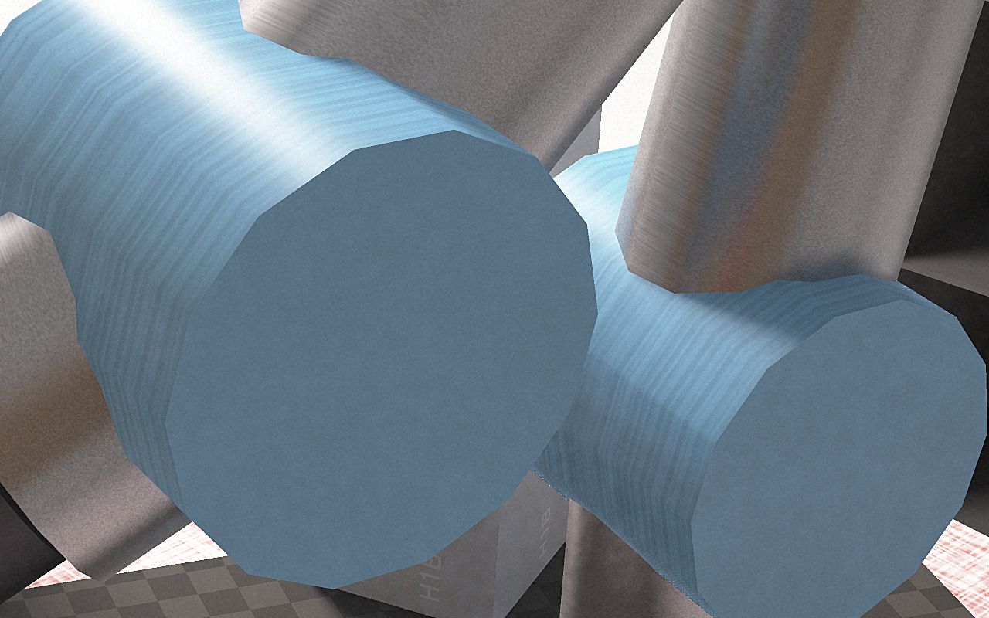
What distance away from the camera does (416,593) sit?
100.3cm

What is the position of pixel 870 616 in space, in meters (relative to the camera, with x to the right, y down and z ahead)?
(0.141, 0.115, 1.023)

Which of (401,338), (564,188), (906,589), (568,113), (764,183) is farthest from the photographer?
(906,589)

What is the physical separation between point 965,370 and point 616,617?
0.410 ft

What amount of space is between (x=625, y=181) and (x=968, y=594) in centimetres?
32.0

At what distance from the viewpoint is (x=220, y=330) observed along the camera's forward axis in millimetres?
546

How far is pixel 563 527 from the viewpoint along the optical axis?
1049 mm

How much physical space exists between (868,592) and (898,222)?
10.9 cm

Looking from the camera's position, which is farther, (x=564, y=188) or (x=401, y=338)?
(x=564, y=188)

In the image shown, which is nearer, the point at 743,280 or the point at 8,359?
the point at 8,359

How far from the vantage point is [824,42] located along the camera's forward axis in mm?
720

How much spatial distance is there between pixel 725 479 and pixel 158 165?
0.726ft

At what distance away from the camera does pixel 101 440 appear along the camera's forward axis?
0.580m

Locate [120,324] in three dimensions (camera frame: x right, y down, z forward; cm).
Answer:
(-7.7, 0.3, 56.3)

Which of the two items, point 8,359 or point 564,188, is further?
point 564,188

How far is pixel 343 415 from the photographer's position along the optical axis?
1.884ft

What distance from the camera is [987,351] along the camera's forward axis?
8.495 ft

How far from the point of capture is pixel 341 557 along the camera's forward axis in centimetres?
59.1

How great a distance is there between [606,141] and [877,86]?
2430mm

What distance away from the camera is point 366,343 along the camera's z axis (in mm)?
569

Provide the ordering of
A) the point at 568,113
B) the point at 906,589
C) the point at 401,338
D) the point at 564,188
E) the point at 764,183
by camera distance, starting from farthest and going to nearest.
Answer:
the point at 906,589, the point at 564,188, the point at 764,183, the point at 568,113, the point at 401,338

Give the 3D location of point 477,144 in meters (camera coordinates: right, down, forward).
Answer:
(-0.004, -0.034, 0.564)

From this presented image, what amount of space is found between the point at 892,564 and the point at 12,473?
0.301m
